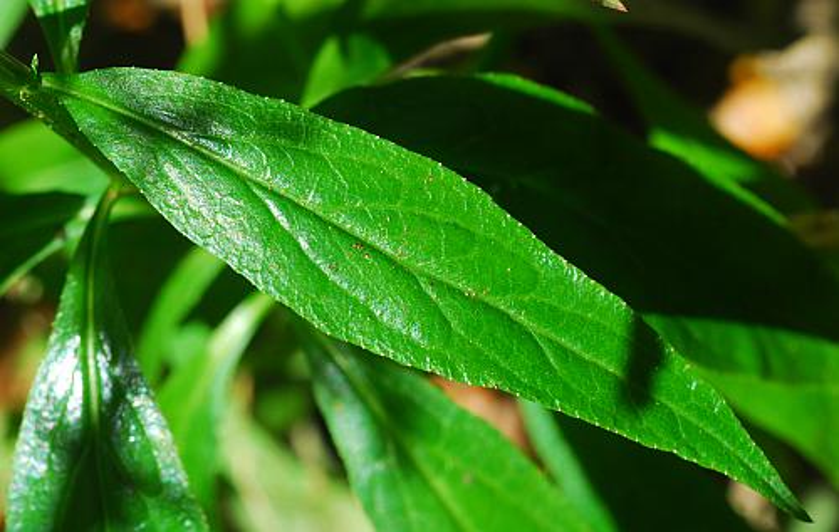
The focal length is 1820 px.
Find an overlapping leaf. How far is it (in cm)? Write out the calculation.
Position in the image: (398, 257)
Edges: (49, 83), (794, 505)
Size in the image = √((794 − 49)² + (505 − 83)²) = 856 px
True size ≈ 11.5 cm
Distance from the camera = focal length × true size ÷ size in the image = 1820 × 11.5 ÷ 856 = 24.5 cm
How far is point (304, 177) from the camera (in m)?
0.246
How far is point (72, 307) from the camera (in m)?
0.282
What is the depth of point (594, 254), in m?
0.293
